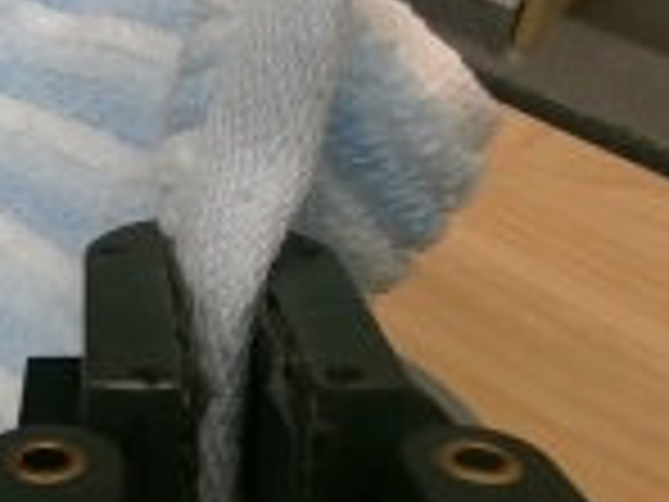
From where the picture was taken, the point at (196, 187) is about 0.10 m away.
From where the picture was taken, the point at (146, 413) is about 0.08 m away.
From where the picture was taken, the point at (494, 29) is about 1.45 m away.
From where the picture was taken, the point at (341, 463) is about 0.08 m away.
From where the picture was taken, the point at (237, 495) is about 0.09 m away.
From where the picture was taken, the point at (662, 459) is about 0.30 m away.
